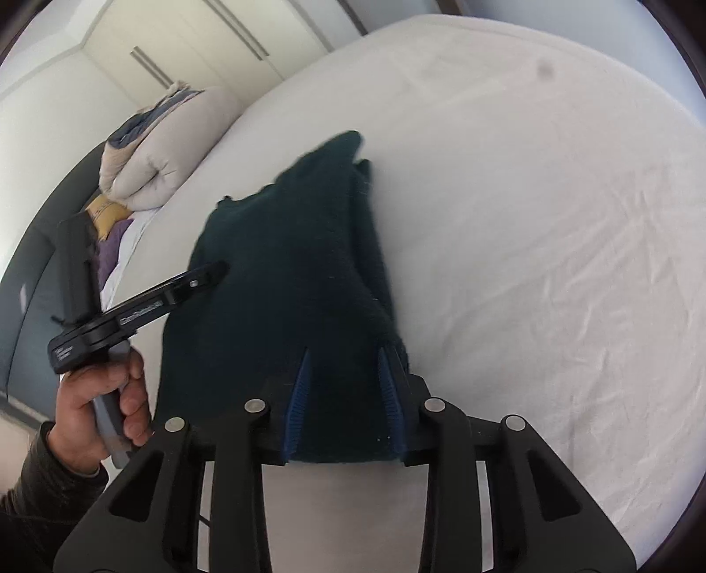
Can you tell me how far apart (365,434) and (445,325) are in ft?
0.23

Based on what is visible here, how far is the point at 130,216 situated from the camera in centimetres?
96.8

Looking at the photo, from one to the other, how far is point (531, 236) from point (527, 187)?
0.04 metres

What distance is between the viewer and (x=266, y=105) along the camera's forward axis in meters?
0.77

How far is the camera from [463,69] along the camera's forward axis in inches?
9.77

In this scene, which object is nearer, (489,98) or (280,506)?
(280,506)

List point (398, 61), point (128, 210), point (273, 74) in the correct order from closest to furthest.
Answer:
point (398, 61) < point (128, 210) < point (273, 74)

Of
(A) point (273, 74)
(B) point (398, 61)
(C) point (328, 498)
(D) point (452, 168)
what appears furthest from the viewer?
(A) point (273, 74)

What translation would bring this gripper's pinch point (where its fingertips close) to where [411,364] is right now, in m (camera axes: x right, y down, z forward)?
(0.032, 0.002, 0.005)

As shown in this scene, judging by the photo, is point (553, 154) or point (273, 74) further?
point (273, 74)

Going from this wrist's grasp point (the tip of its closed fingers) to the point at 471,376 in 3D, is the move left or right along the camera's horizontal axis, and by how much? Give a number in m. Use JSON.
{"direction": "right", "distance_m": 0.059}

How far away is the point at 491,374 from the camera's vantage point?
11.3cm

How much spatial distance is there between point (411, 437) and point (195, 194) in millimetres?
717

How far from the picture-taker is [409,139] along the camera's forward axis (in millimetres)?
230

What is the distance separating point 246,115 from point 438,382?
1183 millimetres

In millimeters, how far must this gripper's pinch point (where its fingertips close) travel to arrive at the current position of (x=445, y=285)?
69

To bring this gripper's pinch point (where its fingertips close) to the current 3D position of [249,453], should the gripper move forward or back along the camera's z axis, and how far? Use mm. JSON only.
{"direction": "back", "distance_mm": 72}

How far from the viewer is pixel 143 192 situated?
2.876 feet

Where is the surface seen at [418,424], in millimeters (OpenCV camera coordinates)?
(21, 40, 71)

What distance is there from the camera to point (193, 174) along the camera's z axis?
80.1 centimetres

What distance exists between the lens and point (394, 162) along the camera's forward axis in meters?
0.22

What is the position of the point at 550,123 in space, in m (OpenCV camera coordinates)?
(0.171, -0.139, 0.151)

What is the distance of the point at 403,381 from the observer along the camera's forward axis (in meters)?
0.09

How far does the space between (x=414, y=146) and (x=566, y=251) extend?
6.45 inches

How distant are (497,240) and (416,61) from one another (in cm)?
41.1

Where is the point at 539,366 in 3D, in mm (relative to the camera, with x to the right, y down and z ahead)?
(91, 37, 102)
